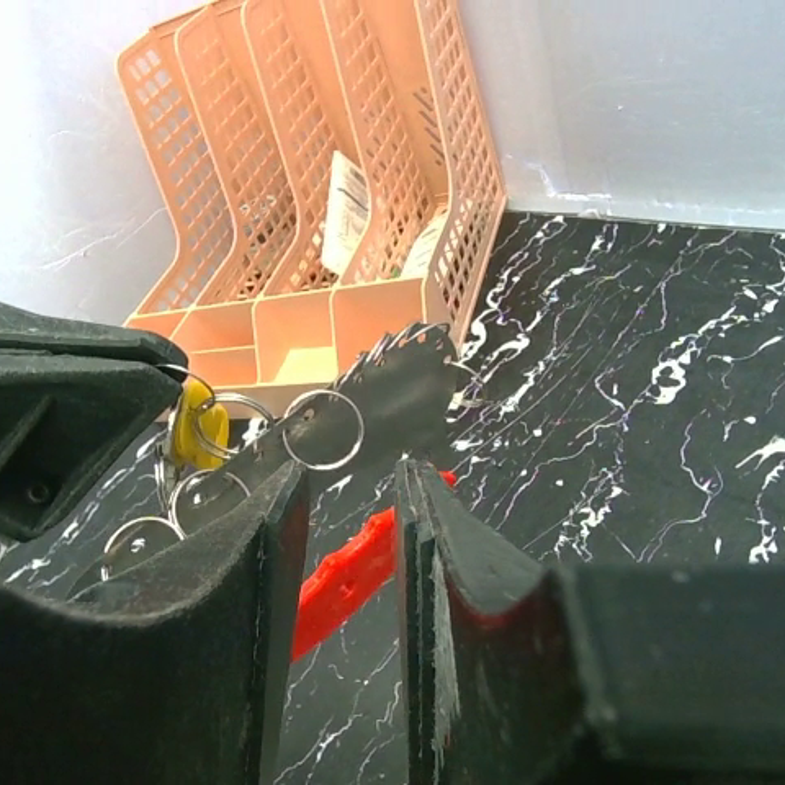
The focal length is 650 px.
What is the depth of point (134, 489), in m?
0.592
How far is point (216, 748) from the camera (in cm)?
6.9
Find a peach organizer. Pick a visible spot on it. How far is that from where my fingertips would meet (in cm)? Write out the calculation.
Where the fingertips would meet: pixel (350, 471), depth ≈ 14.9 cm
Peach organizer: pixel (251, 175), depth ≈ 68.8 cm
Forward = object depth − fingertip depth = 68.8 − 14.9 = 53.9 cm
Right of the fingertips ≈ -13.6 cm
Down from the fingertips ≈ -25.6 cm
Straight-line distance = √(forward² + right² + down²) = √(53.9² + (-13.6)² + (-25.6)²) = 61.2 cm
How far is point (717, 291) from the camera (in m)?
0.494
